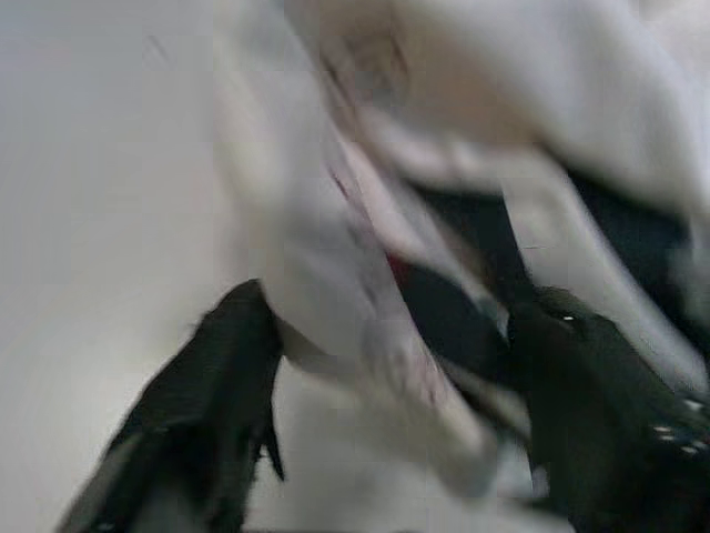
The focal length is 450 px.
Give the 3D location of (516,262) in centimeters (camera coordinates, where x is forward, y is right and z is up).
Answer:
(10.4, 3.7, 0.2)

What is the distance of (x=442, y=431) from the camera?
9.7 centimetres

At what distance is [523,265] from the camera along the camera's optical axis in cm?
10.4

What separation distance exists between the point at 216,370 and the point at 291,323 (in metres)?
0.017

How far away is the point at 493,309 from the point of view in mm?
95

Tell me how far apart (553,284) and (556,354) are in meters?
0.028

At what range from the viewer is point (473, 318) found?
9.4cm

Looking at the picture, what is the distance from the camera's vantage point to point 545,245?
0.102m

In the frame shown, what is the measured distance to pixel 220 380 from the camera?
65 millimetres

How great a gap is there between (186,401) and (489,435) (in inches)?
2.60

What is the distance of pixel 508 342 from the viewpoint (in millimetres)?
92

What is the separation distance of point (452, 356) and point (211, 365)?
0.049 meters

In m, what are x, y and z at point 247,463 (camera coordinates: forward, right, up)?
(0.073, -0.018, -0.031)

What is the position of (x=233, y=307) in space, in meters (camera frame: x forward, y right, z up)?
(0.077, -0.021, -0.006)

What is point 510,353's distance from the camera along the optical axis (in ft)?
0.303

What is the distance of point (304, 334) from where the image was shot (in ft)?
0.262
